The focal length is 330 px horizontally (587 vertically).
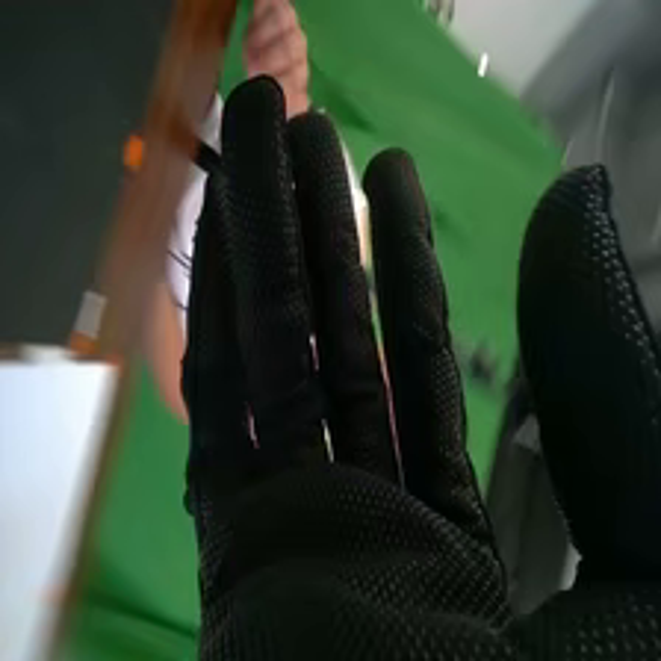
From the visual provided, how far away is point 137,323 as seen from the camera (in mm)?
449

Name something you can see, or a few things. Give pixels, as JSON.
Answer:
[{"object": "green curtain", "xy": [399, 90]}]

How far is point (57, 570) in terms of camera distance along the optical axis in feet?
1.291

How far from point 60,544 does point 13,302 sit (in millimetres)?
228

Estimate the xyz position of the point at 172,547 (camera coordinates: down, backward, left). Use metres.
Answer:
(0.437, -1.174, 0.571)

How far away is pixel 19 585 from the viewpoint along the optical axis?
33.1cm

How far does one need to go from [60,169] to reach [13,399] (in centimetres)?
11.1

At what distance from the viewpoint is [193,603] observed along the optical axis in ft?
3.883

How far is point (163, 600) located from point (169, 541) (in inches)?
4.65

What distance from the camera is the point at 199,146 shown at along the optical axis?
0.494 m

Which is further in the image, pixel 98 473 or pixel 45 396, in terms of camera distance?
pixel 98 473

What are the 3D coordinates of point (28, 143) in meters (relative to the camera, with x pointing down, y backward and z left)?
(-0.070, -0.221, 0.204)

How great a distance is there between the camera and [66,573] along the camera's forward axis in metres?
0.421

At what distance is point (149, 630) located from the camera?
1.180 meters

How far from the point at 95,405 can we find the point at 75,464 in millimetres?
41

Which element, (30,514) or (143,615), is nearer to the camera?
(30,514)

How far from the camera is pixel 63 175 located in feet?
0.839

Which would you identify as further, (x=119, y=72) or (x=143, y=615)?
(x=143, y=615)
